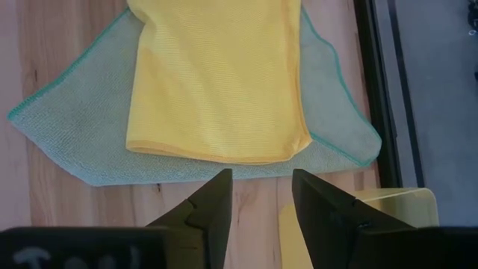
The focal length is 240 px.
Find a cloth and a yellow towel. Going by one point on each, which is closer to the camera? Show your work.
Cloth: pixel (70, 118), depth ≈ 20.5 cm
Yellow towel: pixel (216, 110), depth ≈ 23.3 cm
Comparison: 20.5 < 23.3
Answer: cloth
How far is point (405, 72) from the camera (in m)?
1.74
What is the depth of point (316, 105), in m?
0.31
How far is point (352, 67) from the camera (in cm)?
34.7
